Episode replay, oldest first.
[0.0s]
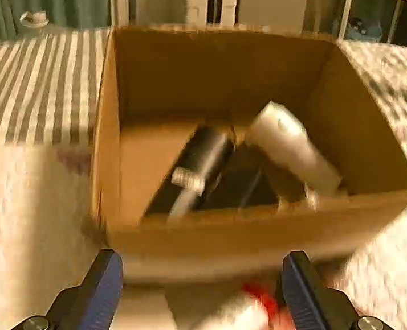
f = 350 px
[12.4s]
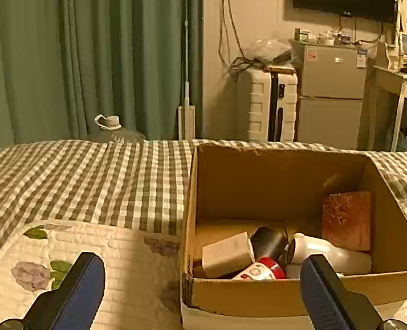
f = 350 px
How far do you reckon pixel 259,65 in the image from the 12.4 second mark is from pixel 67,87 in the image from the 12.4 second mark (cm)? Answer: 124.9cm
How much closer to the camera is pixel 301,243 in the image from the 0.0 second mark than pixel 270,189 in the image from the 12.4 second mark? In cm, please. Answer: 20.3cm
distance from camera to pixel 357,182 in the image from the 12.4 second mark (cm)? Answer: 42.3cm
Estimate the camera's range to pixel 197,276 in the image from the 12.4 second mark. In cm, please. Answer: 37.3cm
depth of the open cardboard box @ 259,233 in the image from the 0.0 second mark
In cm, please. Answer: 20.2cm
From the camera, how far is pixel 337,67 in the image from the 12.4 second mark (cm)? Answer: 182.9cm
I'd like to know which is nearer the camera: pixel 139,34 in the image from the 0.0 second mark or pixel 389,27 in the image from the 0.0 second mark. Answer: pixel 139,34 in the image from the 0.0 second mark
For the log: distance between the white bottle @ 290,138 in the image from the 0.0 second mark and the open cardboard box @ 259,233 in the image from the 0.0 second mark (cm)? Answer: 13.1cm
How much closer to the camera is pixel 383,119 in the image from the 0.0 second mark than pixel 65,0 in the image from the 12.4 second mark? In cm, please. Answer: 170.8cm
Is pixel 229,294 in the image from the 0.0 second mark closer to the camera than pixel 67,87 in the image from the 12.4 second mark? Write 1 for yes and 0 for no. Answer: 1
